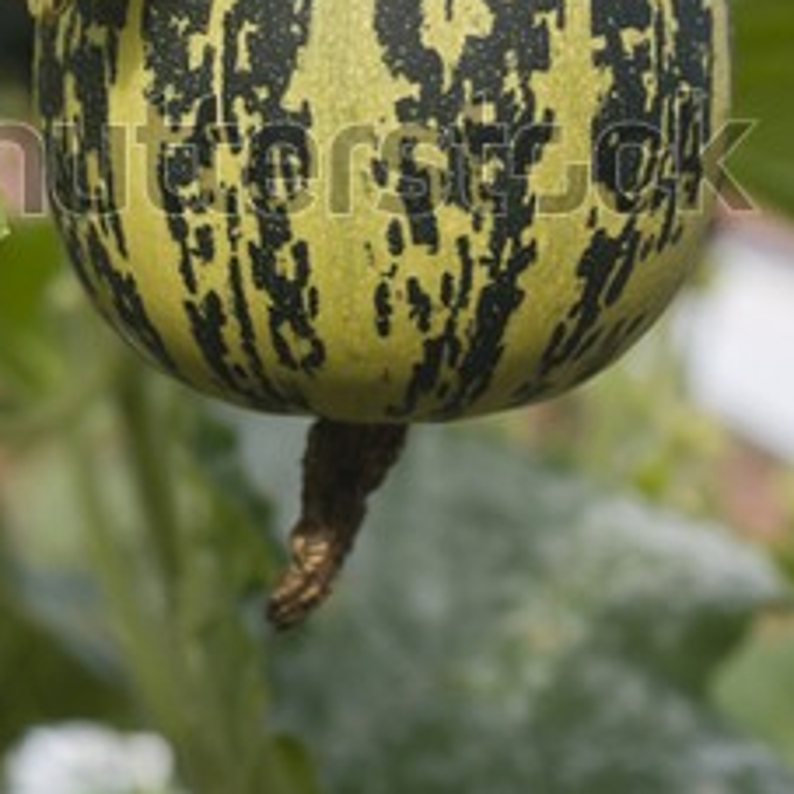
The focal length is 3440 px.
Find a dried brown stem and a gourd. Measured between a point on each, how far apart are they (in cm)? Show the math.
Dried brown stem: at (330, 508), depth ≈ 54.4 cm
Gourd: at (369, 26), depth ≈ 50.4 cm
Difference across the image ≈ 7.5 cm
Depth difference = 54.4 - 50.4 = 4.0 cm
Total distance = sqrt(difference across the image^2 + depth difference^2) = sqrt(7.5^2 + 4.0^2) = 8.5 cm
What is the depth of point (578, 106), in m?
0.51
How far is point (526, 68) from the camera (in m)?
0.51
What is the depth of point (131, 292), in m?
0.53
